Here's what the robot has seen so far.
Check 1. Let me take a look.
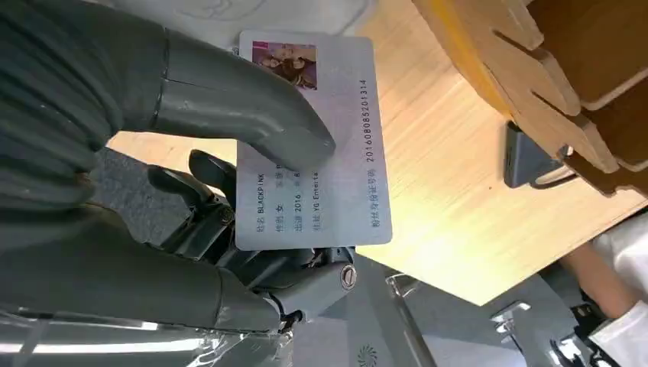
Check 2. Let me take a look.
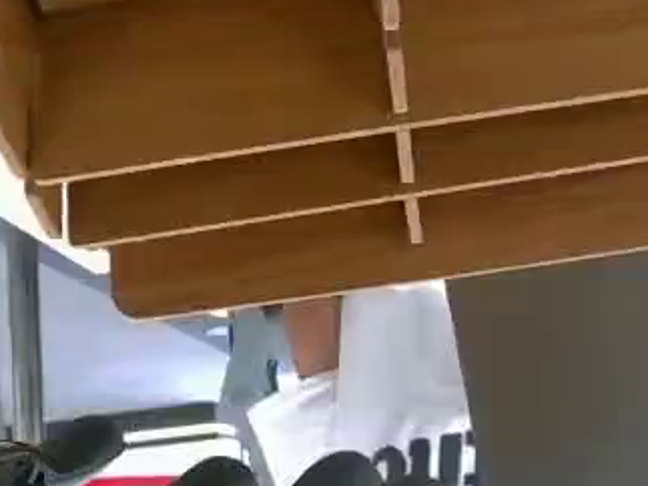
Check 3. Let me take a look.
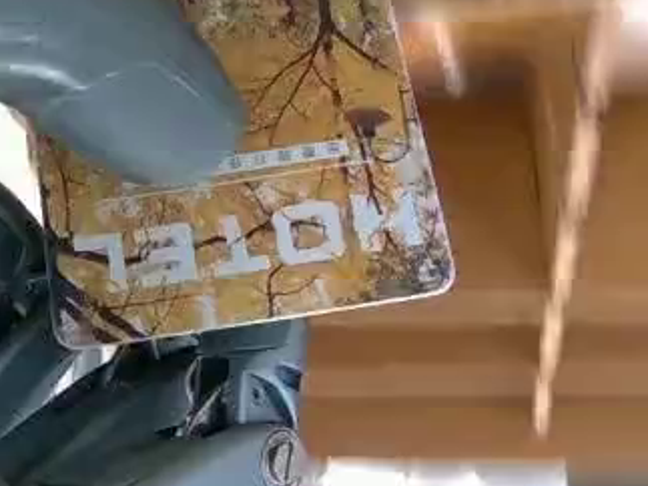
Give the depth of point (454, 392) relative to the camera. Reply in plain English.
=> Somewhere near 23.0 cm.
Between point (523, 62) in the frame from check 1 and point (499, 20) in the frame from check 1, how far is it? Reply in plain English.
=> It comes to 1.6 cm.
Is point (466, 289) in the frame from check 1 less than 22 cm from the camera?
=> nope
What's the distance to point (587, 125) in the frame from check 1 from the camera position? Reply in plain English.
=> 9.9 cm, roughly.
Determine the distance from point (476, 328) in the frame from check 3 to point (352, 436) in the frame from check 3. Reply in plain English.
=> 4.9 cm
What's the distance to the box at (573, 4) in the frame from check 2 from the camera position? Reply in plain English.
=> Maybe 22.2 cm.
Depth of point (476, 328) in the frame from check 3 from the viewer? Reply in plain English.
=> About 21.4 cm from the camera.
